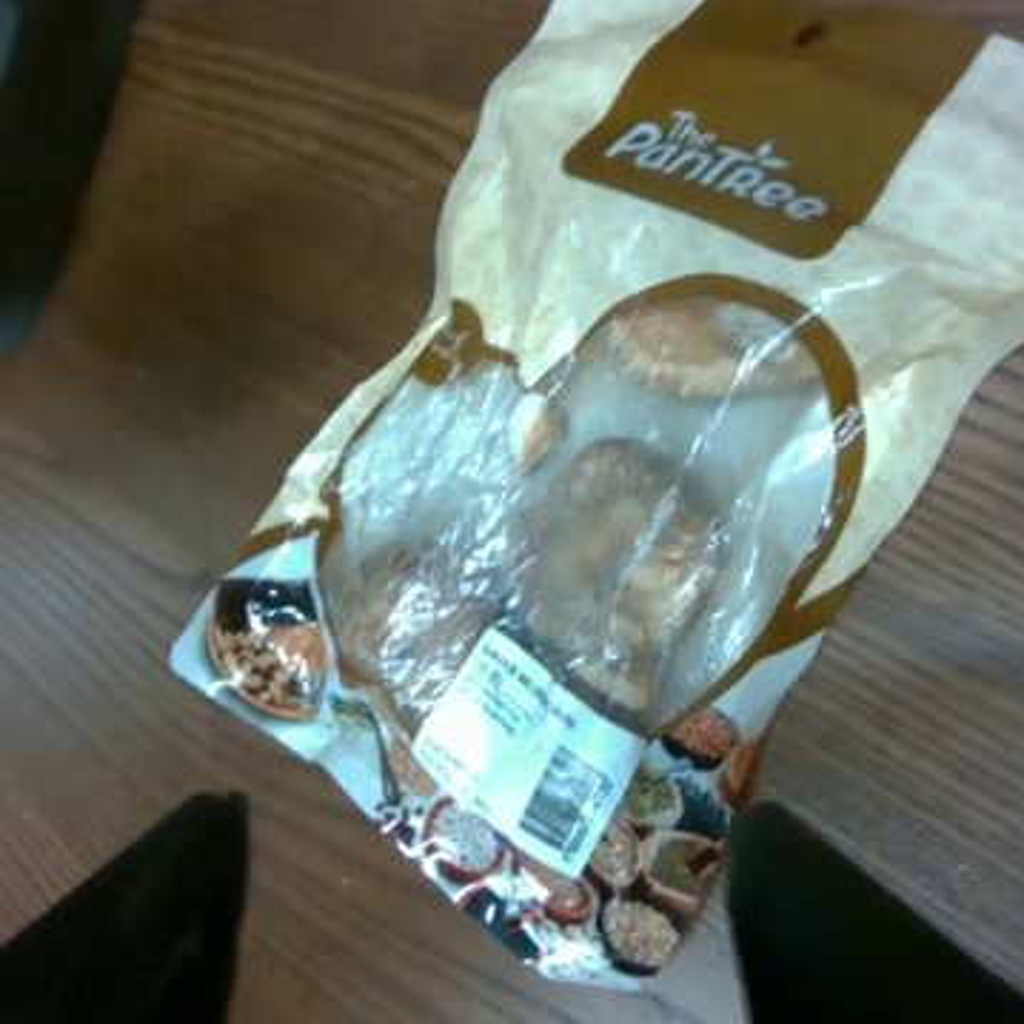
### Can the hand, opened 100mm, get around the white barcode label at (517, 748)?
yes

